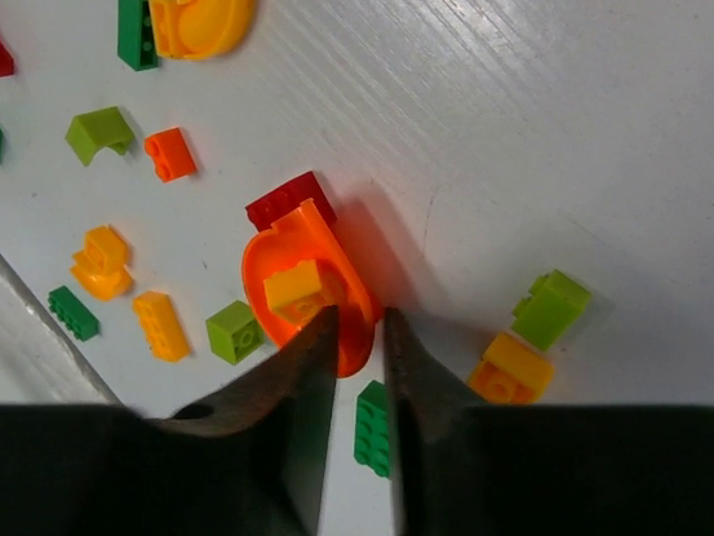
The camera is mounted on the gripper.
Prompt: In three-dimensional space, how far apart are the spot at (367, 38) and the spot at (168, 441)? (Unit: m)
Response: 0.099 m

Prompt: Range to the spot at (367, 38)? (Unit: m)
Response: 0.113 m

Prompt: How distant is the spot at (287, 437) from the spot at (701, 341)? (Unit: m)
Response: 0.083 m

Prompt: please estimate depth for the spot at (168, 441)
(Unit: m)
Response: 0.043 m

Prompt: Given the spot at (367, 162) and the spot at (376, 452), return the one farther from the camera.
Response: The spot at (376, 452)

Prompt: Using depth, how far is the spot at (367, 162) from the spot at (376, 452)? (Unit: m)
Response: 0.097 m

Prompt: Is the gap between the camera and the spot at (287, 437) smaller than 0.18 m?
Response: Yep

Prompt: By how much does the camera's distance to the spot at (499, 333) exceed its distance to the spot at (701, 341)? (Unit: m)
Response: 0.030 m

